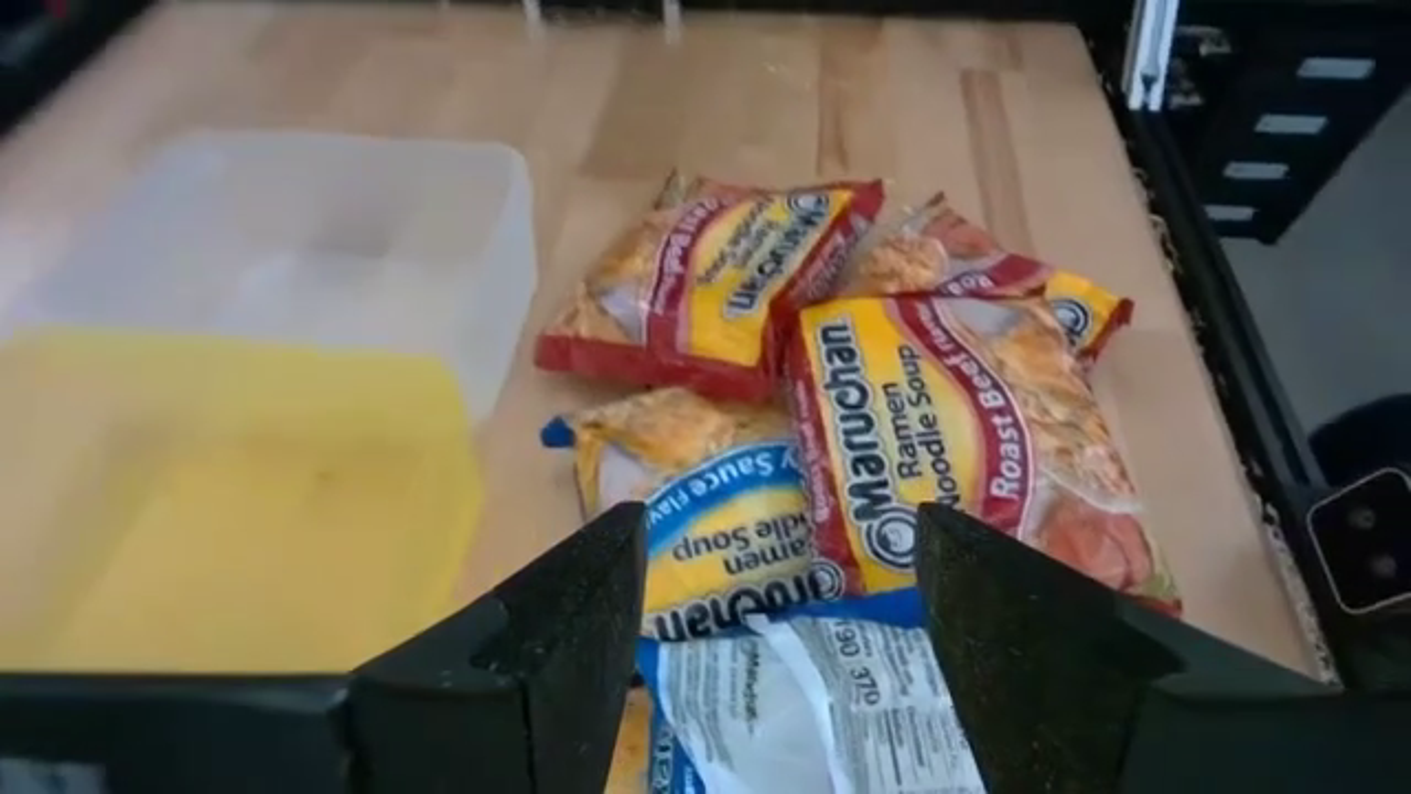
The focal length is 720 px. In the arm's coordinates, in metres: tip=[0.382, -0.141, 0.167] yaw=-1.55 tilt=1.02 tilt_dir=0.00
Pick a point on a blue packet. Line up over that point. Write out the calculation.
Blue packet: pixel (706, 519)
Where the gripper would land: (739, 730)
Error right in the picture ≈ -0.009 m
Error up in the picture ≈ 0.082 m
Picture right, in the arm's axes = (cos(yaw), sin(yaw)) = (cos(-1.55), sin(-1.55)) = (0.021, -1.000)
Picture up, in the arm's axes = (-sin(yaw), cos(yaw)) = (1.000, 0.021)
Move = error right × picture right + error up × picture up = -0.009 × (0.021, -1.000) + 0.082 × (1.000, 0.021) = (0.082, 0.011) m
Target = tip + move = (0.382, -0.141) + (0.082, 0.011) = (0.464, -0.130) m
Distance to move = √(0.082² + 0.011²) = 0.083 m
Lined up already (within 0.02 m)? 0.083 ≥ 0.02, so no
